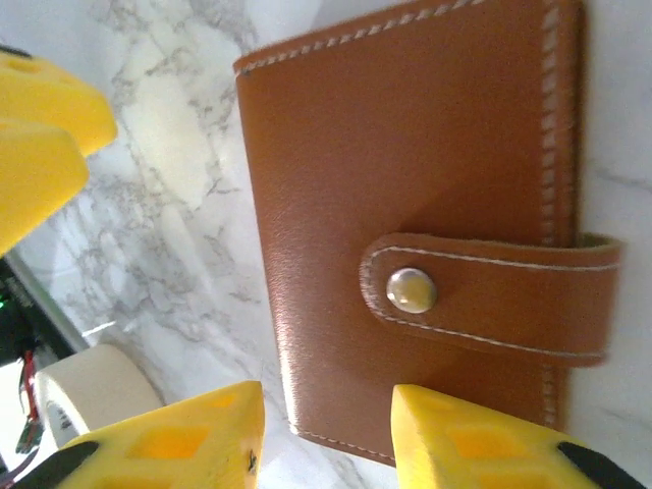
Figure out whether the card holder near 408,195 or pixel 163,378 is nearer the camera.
The card holder near 408,195.
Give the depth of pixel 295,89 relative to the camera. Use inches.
3.3 inches.
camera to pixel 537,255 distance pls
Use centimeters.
6.5 centimeters.
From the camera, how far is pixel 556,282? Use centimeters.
6.5 centimeters.
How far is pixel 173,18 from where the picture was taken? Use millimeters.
133 millimeters.
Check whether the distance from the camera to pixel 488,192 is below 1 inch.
No.
